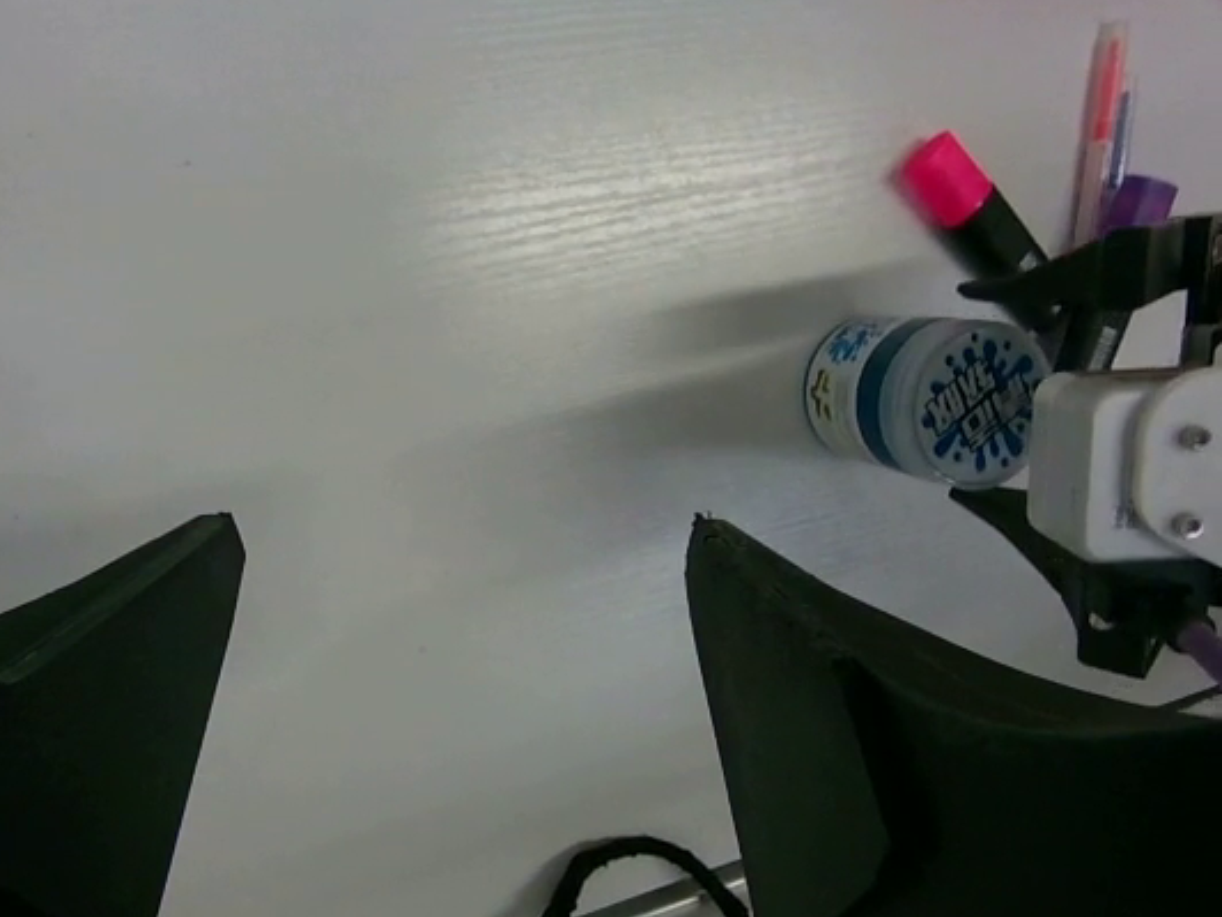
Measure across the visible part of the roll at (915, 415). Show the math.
True size ≈ 5.9 cm
Edges: (903, 471), (937, 319)
Size in the image = sqrt((937 - 903)^2 + (471 - 319)^2) = 156 px
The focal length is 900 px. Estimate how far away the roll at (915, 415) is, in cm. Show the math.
Distance from the camera = focal length * true size / size in the image = 900 * 5.9 / 156 = 34.0 cm
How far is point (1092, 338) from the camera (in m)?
0.40
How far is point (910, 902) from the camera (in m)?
0.07
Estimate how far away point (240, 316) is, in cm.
33.3
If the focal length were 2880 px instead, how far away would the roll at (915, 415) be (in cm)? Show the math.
Distance from the camera = focal length * true size / size in the image = 2880 * 5.9 / 156 = 108.9 cm
